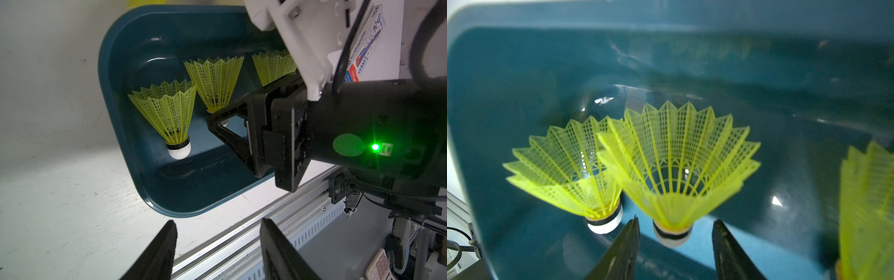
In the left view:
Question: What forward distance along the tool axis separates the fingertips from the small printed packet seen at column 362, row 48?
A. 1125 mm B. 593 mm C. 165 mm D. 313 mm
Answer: D. 313 mm

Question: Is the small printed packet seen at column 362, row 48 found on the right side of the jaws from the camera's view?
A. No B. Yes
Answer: B. Yes

